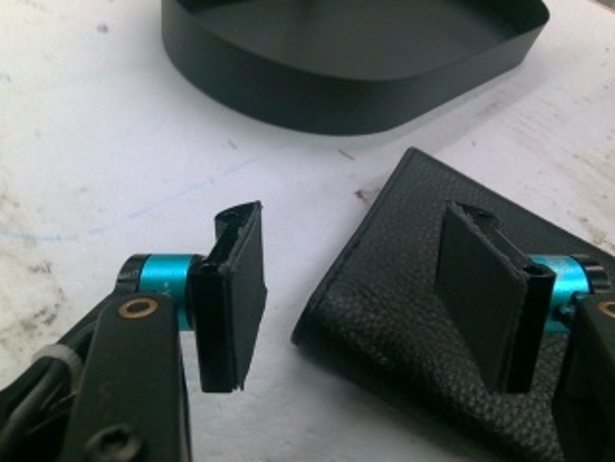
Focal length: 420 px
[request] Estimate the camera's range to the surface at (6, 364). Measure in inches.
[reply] About 4.2in.
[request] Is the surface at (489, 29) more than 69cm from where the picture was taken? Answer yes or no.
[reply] No.
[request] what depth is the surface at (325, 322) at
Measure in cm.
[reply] About 11.3cm.
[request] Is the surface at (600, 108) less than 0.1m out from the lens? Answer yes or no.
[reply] No.
